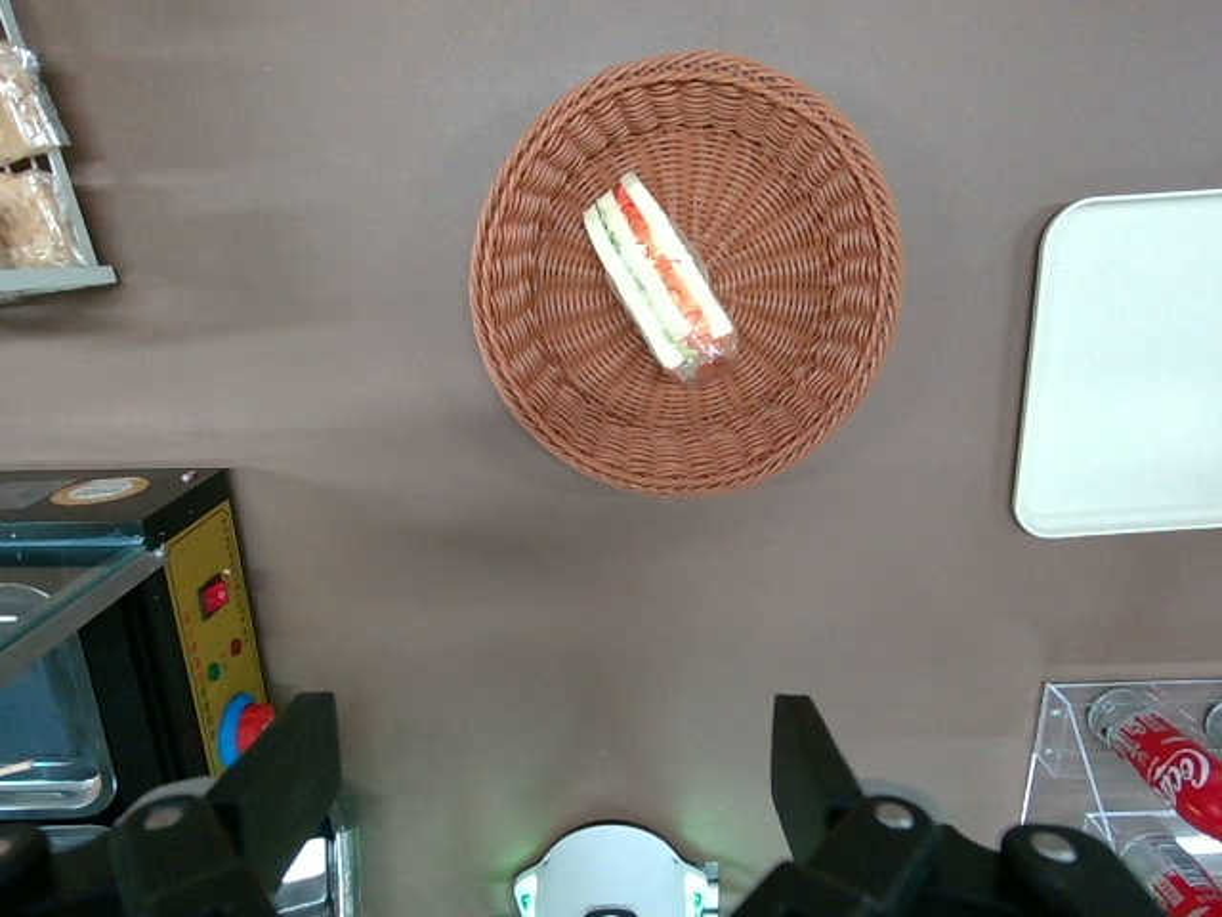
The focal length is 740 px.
**Please work out how wide the sandwich is. Report lengths in cm. No need to be exact.**
about 5 cm

**Please work out how wide the basket is. Report lengths in cm. No need to be exact.**
about 29 cm

**What is the Euclidean distance between the sandwich seen at (661, 277) and the basket seen at (552, 421), in cm? No need to be exact.**
about 14 cm

**I'd like to know which is nearer the camera: the sandwich or the basket.**
the sandwich

